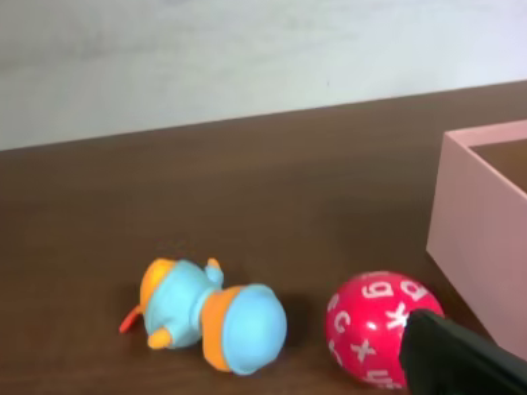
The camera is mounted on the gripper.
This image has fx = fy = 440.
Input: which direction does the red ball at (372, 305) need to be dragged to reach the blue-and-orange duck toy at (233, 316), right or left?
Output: Left.
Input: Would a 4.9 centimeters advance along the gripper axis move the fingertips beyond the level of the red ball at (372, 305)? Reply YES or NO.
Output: NO.
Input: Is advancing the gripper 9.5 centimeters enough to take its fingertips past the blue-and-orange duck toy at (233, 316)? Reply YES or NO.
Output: NO.
